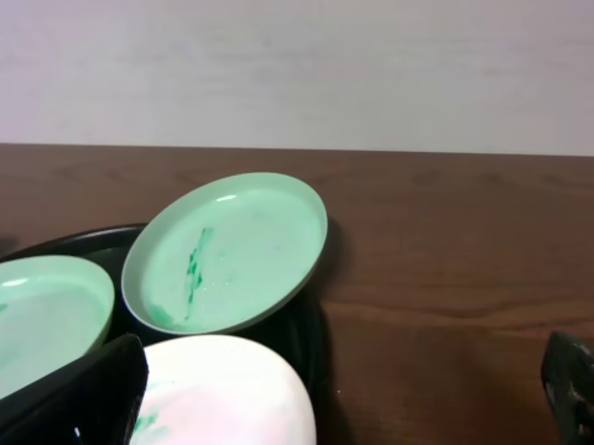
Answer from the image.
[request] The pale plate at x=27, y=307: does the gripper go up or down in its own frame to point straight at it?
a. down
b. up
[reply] a. down
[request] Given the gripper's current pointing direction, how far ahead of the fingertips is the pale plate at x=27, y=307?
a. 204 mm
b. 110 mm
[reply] a. 204 mm
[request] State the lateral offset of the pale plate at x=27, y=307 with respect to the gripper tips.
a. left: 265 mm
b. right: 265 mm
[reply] a. left: 265 mm
